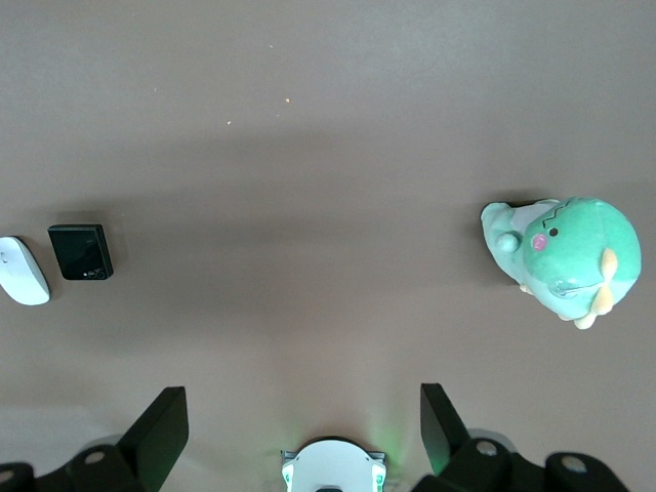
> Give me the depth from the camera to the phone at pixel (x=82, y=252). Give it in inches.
22.2
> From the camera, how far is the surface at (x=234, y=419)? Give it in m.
0.696
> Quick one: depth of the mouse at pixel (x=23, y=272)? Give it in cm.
57.8
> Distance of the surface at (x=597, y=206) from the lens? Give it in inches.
14.5
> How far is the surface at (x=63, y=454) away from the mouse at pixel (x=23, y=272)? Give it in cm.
40.7
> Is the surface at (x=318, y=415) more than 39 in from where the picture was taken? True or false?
False
